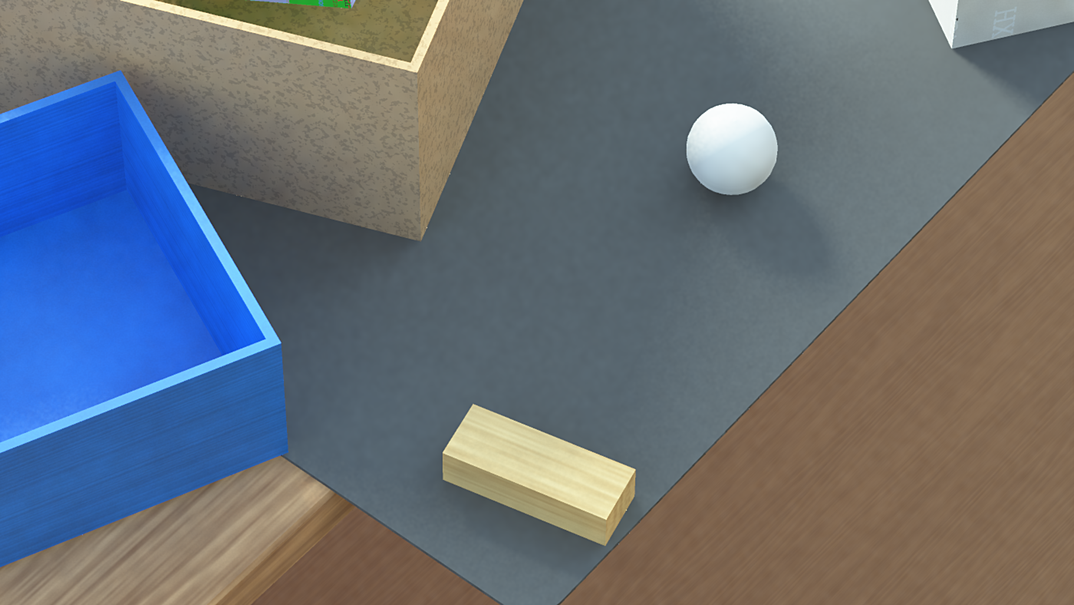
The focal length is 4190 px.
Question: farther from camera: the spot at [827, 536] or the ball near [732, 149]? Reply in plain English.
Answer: The spot at [827, 536] is more distant.

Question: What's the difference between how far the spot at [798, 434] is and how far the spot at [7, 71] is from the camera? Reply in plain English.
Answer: 72 centimetres.

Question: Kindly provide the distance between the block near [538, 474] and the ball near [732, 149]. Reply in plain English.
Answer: My estimate is 20 centimetres.

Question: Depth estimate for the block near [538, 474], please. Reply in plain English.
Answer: Roughly 185 centimetres.

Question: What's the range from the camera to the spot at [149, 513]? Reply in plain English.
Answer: The camera is 187 centimetres from the spot at [149, 513].

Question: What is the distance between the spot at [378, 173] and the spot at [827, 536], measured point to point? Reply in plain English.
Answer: About 77 centimetres, straight-line.

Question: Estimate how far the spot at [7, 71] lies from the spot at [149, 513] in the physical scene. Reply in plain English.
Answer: roughly 23 centimetres

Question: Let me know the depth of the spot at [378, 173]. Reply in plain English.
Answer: Maybe 193 centimetres.

